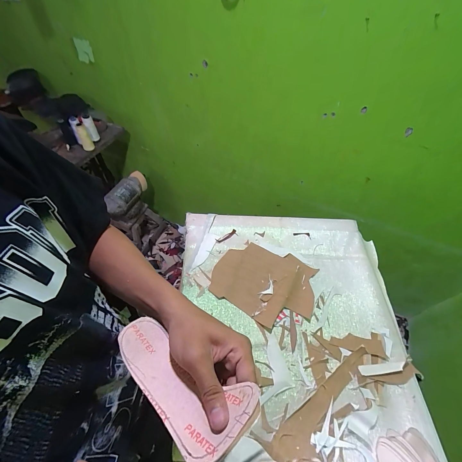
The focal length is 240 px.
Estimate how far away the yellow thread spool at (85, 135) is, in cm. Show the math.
Opposite edges: (76, 124), (91, 151)
Physical size ~ 13.2 cm
Size in the image = sqrt((91 - 76)**2 + (151 - 124)**2) = 31 px
Depth = focal length * physical size / size in the image = 240 * 13.2 / 31 = 102.2 cm
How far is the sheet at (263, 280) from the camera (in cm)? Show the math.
Opposite edges: (216, 263), (311, 317)
Physical size ~ 33.5 cm
Size in the image = sqrt((311 - 216)**2 + (317 - 263)**2) = 109 px
Depth = focal length * physical size / size in the image = 240 * 33.5 / 109 = 73.8 cm
